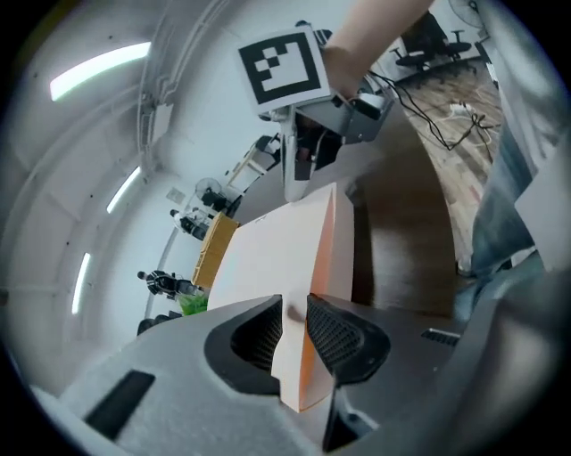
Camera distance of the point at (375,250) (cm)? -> 14.6 centimeters
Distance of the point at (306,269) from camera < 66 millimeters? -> No
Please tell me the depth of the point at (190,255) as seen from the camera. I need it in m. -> 3.654 meters
